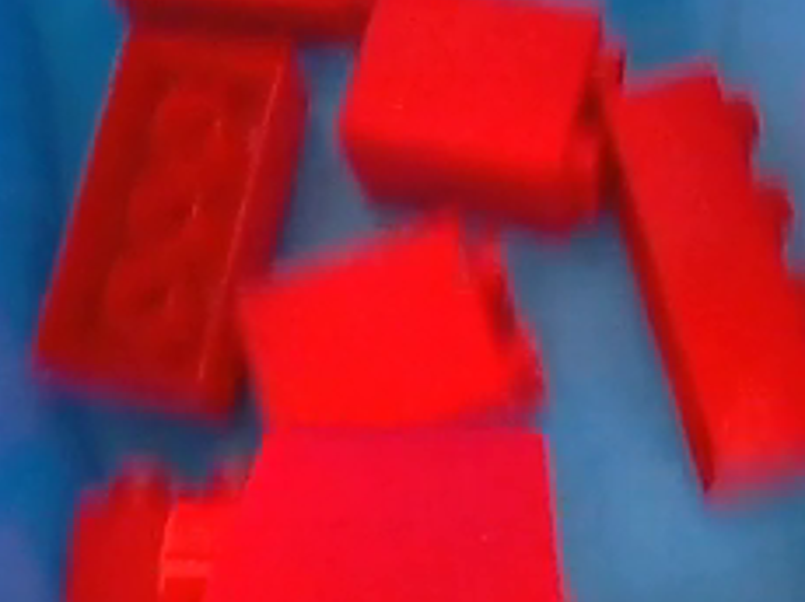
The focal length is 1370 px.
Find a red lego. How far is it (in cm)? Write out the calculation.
Pixel: (194, 152)
Edges: (129, 395), (220, 39)
Apparent size = √((220 − 129)² + (395 − 39)²) = 367 px
Real size ≈ 6.5 cm
Depth = focal length × real size / apparent size = 1370 × 6.5 / 367 = 24.3 cm
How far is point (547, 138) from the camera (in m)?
0.22
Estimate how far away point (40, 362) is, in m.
0.23
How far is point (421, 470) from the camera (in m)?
0.08
